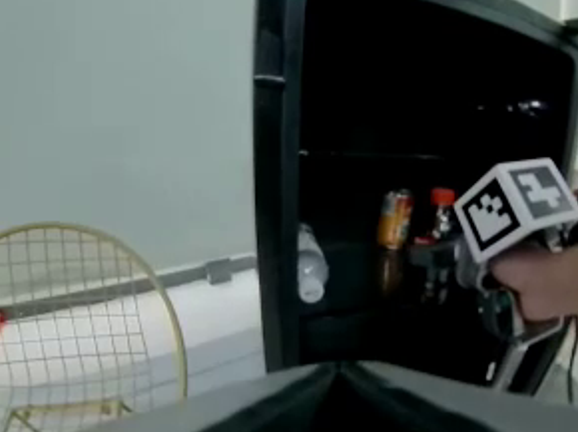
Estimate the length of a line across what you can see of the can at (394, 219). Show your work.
Physical size ≈ 11.9 cm
Edge pixels: (391, 248), (398, 189)
Apparent size = √((398 − 391)² + (248 − 189)²) = 59 px
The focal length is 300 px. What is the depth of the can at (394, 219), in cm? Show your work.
Distance from the camera = focal length × physical size ÷ apparent size = 300 × 11.9 ÷ 59 = 60.5 cm
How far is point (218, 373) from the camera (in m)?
0.765
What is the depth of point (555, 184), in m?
0.227
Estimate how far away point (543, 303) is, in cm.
23.1
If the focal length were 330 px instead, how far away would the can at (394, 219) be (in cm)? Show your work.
Distance from the camera = focal length × physical size ÷ apparent size = 330 × 11.9 ÷ 59 = 66.6 cm
